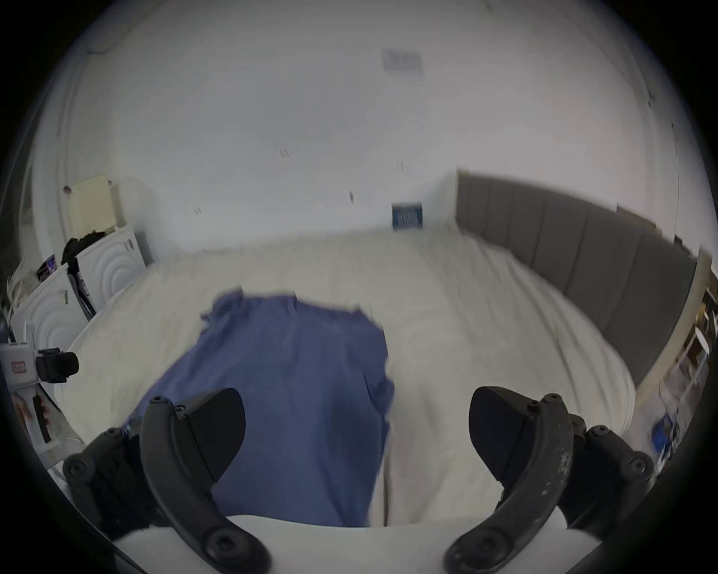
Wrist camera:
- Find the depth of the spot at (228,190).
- Around 99.9 cm.
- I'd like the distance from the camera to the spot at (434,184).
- Around 106.5 cm.
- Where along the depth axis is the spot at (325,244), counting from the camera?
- Around 93.8 cm.
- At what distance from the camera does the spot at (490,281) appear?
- Around 54.3 cm.
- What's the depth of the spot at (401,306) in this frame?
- Around 50.3 cm.
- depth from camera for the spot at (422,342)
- Around 40.2 cm.
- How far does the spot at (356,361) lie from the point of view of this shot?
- Around 35.0 cm.
